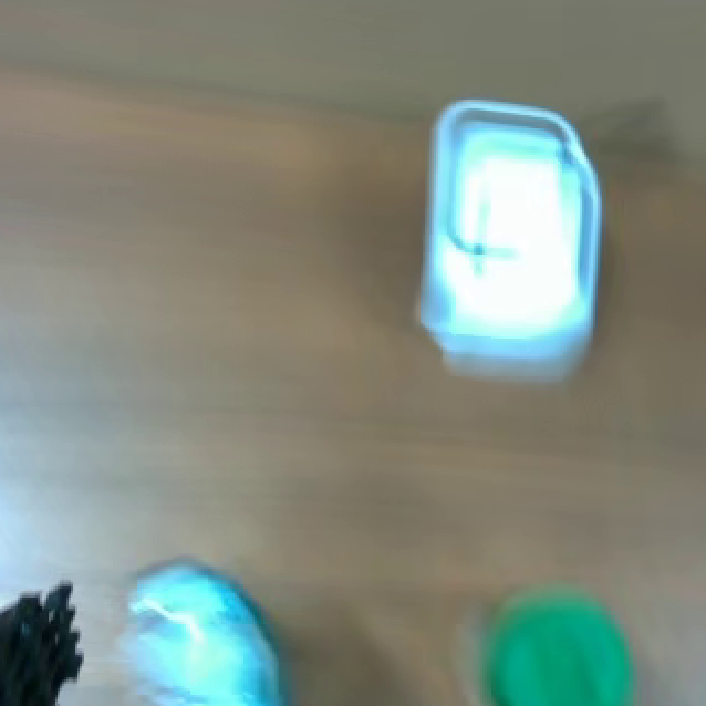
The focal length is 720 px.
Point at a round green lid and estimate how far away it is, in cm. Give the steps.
Pixel: (556, 647)
Edge pixels: (483, 668), (631, 668)
Size in the image = 631 − 483 = 148 px
Actual size ≈ 6.9 cm
Distance = focal length × actual size / size in the image = 720 × 6.9 / 148 = 33.6 cm
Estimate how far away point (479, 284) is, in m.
0.424
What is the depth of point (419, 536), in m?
0.422
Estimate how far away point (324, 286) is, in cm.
47.5
